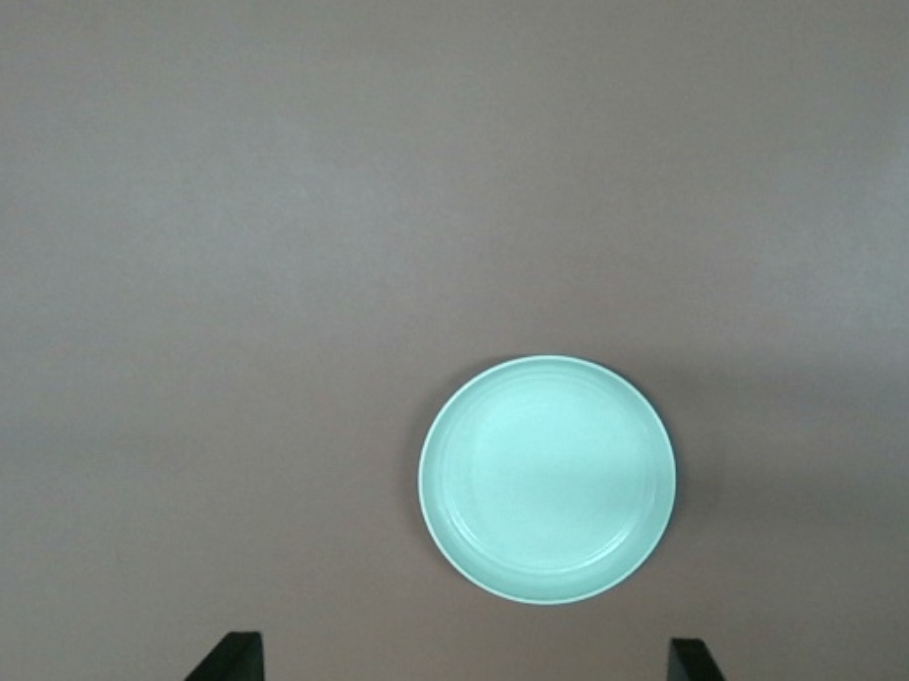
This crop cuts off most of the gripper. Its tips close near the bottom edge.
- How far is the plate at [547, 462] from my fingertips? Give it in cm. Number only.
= 39.3
